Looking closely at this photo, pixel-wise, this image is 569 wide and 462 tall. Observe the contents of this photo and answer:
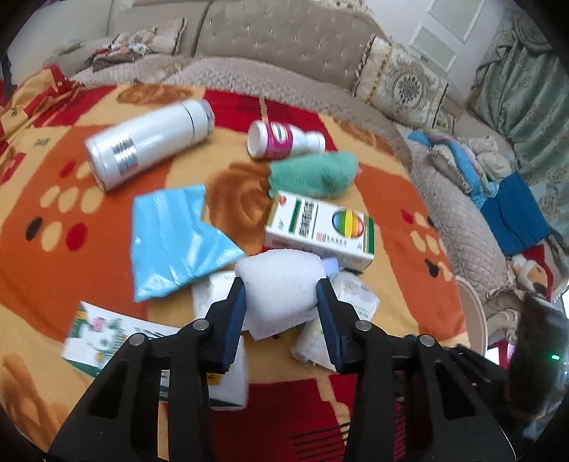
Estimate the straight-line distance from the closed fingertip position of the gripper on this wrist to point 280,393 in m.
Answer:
0.088

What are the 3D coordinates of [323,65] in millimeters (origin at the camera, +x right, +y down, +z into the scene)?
(272, -1085, 1108)

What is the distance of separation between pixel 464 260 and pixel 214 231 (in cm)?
93.9

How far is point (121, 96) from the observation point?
1.033 ft

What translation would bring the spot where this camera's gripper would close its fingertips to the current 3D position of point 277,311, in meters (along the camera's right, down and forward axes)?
(-0.002, 0.005, -0.024)

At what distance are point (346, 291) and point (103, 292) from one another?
0.203 meters

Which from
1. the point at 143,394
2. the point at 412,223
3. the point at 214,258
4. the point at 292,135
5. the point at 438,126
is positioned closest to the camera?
the point at 143,394

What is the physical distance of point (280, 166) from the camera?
0.795 ft

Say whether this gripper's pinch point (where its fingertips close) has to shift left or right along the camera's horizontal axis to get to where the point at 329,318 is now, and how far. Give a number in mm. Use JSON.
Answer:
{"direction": "right", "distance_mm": 20}

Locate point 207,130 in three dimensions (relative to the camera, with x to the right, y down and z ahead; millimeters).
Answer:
(-98, -134, 256)

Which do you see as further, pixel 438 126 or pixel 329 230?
pixel 438 126

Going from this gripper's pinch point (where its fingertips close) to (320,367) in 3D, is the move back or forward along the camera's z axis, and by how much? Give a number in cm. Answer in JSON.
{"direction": "forward", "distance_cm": 2.5}

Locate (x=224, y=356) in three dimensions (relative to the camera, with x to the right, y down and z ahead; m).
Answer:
(-0.020, 0.043, 0.066)

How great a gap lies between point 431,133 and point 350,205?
1250mm

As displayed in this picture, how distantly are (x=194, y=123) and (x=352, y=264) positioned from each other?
0.241 meters

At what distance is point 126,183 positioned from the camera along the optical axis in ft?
0.659

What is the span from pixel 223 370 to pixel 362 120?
114.2 cm

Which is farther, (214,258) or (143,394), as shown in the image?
(214,258)

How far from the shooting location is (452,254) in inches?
28.26

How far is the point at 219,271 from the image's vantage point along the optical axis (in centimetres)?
15.7

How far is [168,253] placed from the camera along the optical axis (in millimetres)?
149

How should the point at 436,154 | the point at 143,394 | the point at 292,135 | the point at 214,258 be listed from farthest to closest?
the point at 436,154 → the point at 292,135 → the point at 214,258 → the point at 143,394

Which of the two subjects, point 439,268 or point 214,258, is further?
point 439,268

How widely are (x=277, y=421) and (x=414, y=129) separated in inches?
67.36

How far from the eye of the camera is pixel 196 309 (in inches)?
5.87

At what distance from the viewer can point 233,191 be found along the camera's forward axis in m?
0.240

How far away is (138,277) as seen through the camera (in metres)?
0.135
